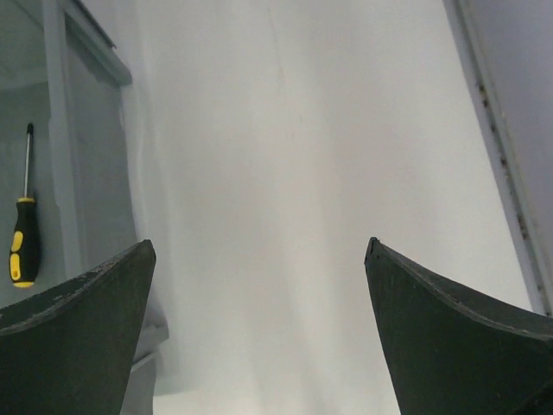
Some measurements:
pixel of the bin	<84, 181>
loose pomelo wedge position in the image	Not in the image
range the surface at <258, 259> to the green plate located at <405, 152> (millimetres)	Not in the image
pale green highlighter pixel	No pale green highlighter visible
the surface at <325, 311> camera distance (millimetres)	422
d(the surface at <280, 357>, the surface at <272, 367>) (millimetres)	13
